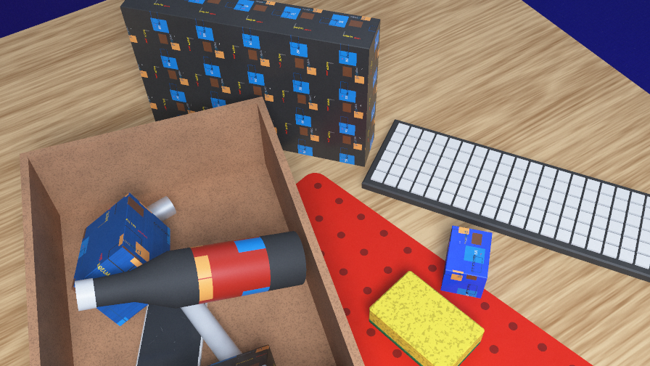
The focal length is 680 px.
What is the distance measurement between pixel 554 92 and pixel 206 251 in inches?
24.07

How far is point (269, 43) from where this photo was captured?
815 millimetres

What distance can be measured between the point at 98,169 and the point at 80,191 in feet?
0.146

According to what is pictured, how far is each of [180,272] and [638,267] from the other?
0.542 metres

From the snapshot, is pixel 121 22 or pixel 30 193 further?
pixel 121 22

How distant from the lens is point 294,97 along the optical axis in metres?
0.874

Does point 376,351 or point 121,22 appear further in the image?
point 121,22

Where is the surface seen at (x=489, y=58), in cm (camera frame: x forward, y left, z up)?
(107.8, -26.2, 19.8)

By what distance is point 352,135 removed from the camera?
0.898 m

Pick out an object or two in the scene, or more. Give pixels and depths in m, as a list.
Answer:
- box (266, 61): 0.838 m
- bottle (202, 274): 0.683 m
- sponge (424, 323): 0.755 m

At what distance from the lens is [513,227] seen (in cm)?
85.6

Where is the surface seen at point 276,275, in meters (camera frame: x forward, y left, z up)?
(0.711, 0.051, -0.097)

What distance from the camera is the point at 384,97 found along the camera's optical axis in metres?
1.027

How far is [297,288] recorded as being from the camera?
819mm

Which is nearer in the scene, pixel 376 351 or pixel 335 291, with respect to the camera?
pixel 335 291

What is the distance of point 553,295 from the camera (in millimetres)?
810

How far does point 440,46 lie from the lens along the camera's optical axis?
110.0 cm

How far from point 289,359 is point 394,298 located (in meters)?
0.137
